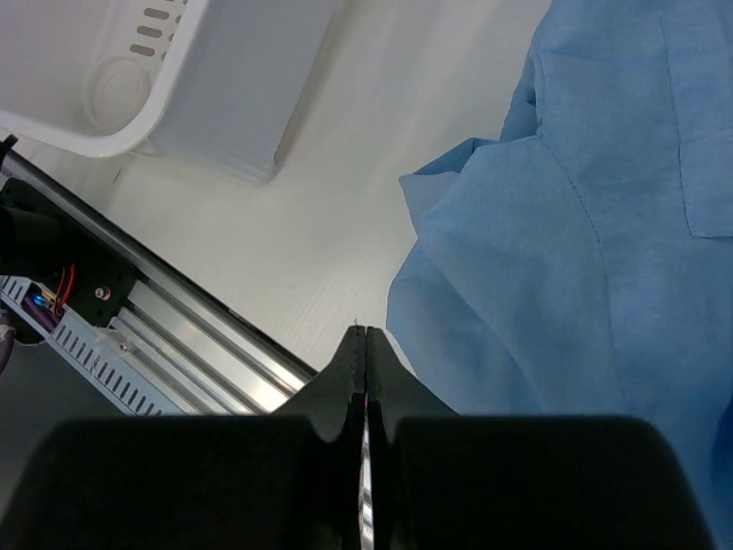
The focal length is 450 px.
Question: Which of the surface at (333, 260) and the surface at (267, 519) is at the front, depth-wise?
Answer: surface at (267, 519)

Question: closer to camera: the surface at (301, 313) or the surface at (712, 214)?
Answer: surface at (712, 214)

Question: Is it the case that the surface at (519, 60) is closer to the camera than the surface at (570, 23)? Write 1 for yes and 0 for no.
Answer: 0

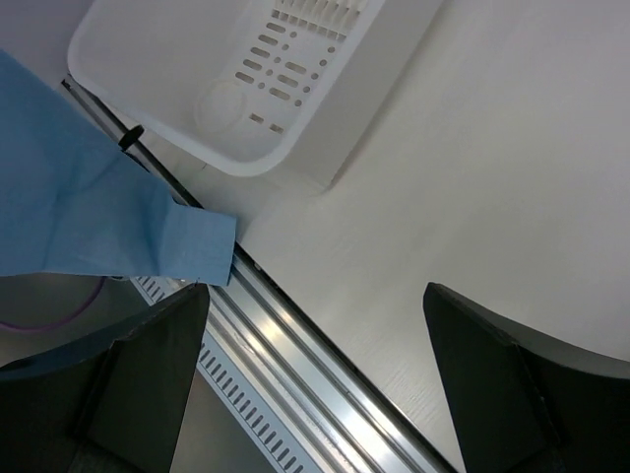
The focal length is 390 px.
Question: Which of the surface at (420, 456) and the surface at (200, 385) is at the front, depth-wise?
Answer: surface at (420, 456)

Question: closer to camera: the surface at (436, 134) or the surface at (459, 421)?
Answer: surface at (459, 421)

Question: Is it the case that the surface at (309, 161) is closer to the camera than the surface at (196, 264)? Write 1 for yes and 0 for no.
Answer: 1

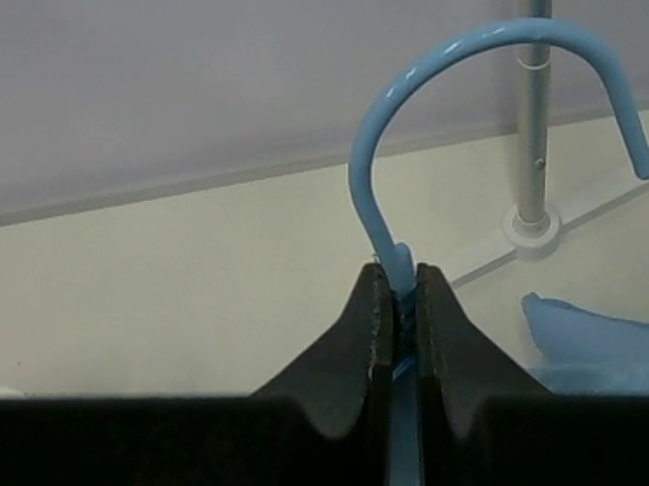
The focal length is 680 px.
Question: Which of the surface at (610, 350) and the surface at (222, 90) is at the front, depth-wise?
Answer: surface at (610, 350)

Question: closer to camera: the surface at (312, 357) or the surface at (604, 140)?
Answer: surface at (312, 357)

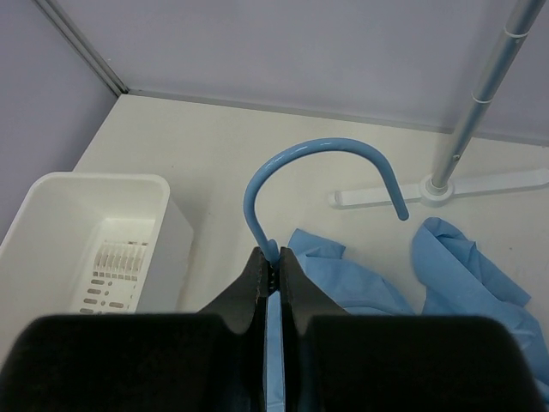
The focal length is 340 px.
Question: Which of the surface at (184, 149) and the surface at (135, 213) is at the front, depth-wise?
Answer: surface at (135, 213)

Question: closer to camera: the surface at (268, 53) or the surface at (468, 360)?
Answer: surface at (468, 360)

